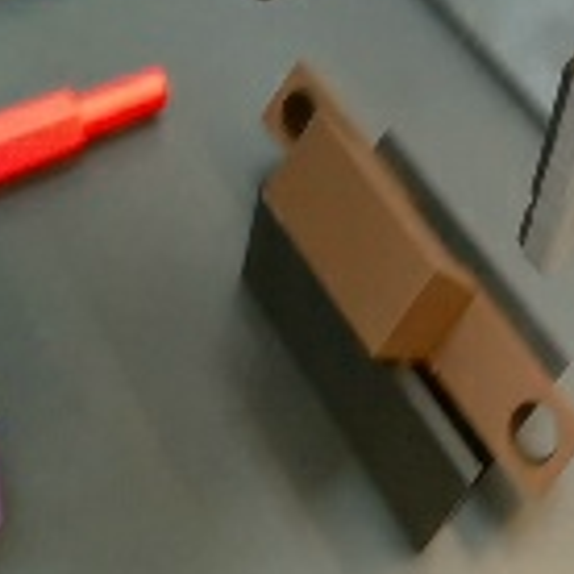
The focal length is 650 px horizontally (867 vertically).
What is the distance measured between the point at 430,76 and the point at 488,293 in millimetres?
162

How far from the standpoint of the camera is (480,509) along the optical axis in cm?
27.4

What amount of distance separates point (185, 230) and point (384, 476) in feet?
0.405

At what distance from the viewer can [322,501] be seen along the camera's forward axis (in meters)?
0.262

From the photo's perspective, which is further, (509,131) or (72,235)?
(509,131)

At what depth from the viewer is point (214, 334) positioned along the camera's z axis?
0.286 m

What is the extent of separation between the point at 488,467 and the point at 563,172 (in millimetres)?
188

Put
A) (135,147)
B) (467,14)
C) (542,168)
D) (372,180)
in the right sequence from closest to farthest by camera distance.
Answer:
(542,168)
(372,180)
(135,147)
(467,14)

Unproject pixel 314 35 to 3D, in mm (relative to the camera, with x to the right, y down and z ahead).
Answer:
(17, -119, 404)

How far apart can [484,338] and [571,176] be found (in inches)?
6.17

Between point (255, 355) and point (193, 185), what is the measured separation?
0.253 feet

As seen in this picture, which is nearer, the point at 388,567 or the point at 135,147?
the point at 388,567

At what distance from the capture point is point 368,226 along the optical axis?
212 mm

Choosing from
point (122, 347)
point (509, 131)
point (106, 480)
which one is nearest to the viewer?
point (106, 480)

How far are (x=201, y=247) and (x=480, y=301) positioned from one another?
0.127 m

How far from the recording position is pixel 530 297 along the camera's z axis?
340mm

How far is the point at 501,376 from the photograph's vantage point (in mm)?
257

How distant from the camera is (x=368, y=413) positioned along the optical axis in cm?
25.7

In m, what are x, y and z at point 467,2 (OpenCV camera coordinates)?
(0.128, -0.151, 0.439)

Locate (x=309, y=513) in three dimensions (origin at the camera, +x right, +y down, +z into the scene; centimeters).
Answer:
(1.0, 6.5, 25.8)

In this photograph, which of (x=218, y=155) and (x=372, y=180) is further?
(x=218, y=155)

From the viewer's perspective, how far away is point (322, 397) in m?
0.280

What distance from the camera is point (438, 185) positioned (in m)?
0.365
